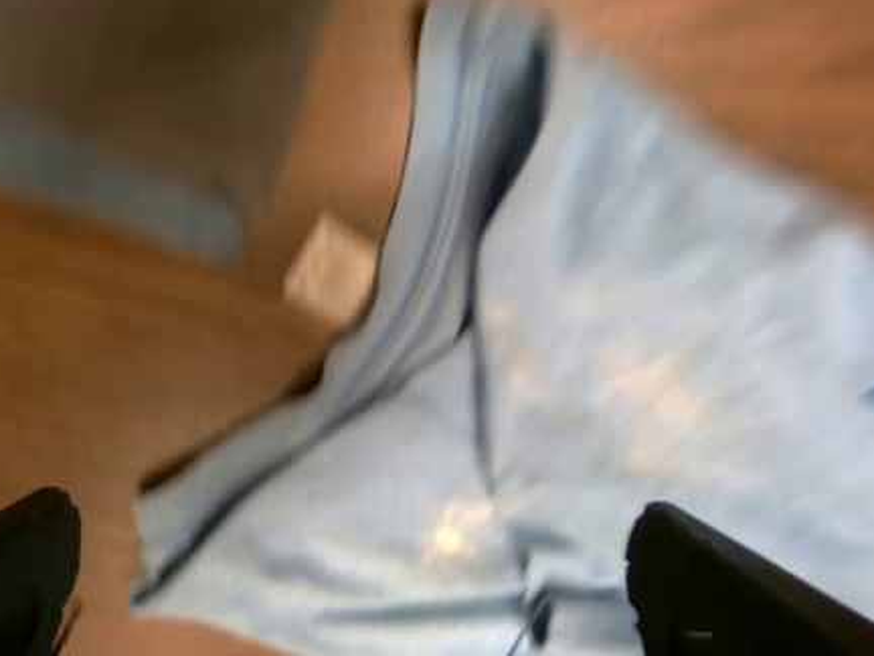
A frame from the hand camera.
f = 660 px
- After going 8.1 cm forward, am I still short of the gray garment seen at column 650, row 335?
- Yes
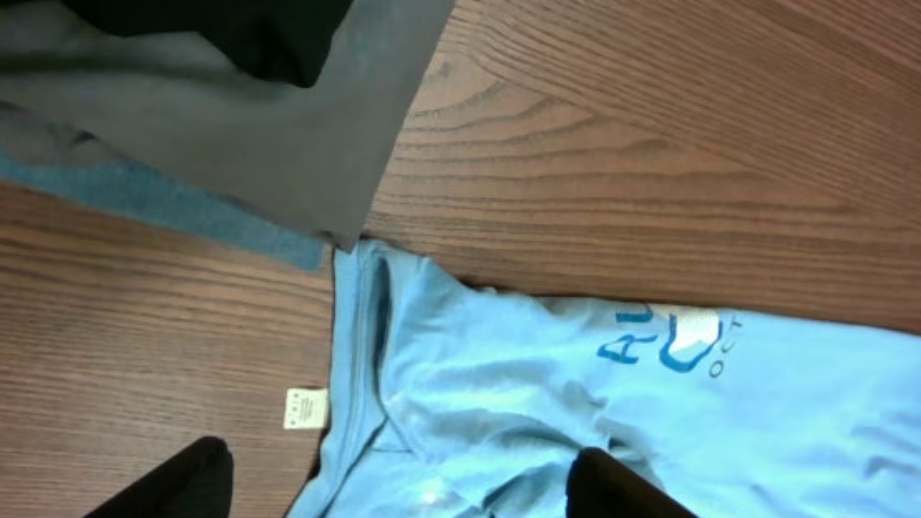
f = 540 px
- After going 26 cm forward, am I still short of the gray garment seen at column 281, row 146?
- No
